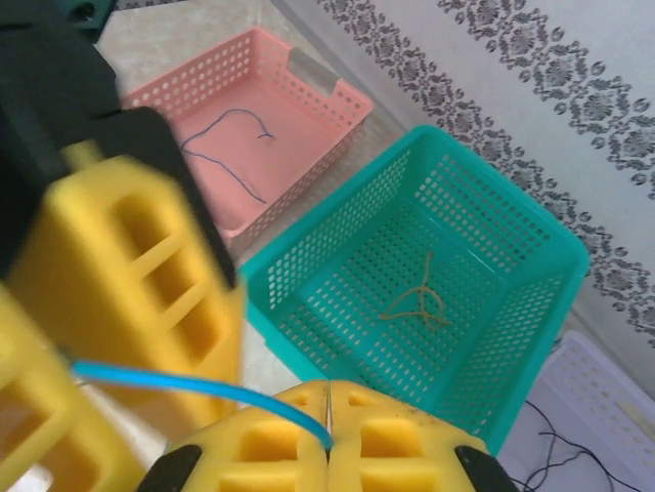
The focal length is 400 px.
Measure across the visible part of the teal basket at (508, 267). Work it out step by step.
Physical span ~ 27.8 cm
Opposite edges: (301, 219), (551, 347)
Span in the image = sqrt((551 - 301)**2 + (347 - 219)**2) = 281 px
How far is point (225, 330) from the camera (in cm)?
8.6
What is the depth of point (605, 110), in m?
0.449
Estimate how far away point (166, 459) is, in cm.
6.1
